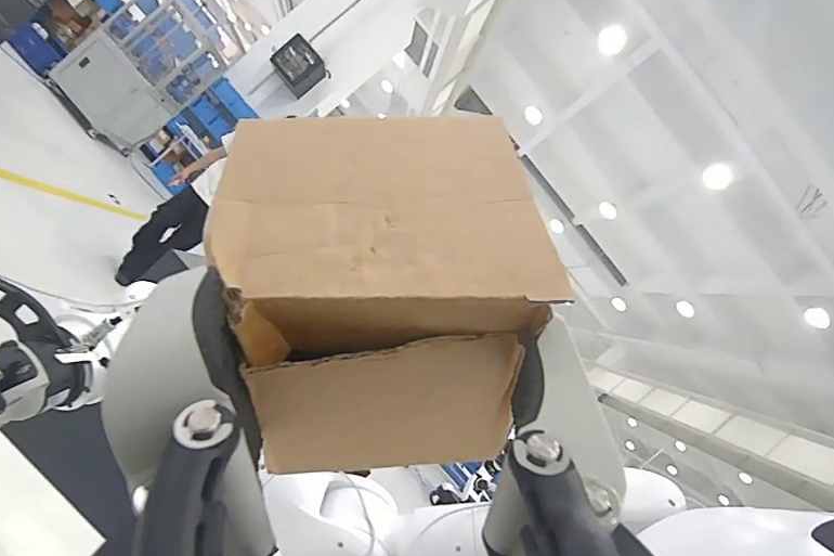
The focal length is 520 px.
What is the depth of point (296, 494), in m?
0.520
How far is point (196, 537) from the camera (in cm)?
7.1
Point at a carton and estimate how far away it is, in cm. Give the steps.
Position in the image: (388, 262)
Edge pixels: (227, 298), (568, 285)
Size in pixels = √((568 − 227)² + (298 − 285)²) = 341 px
Actual size ≈ 7.2 cm
Depth = focal length × actual size ÷ size in pixels = 520 × 7.2 ÷ 341 = 11.0 cm
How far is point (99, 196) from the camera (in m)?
4.379
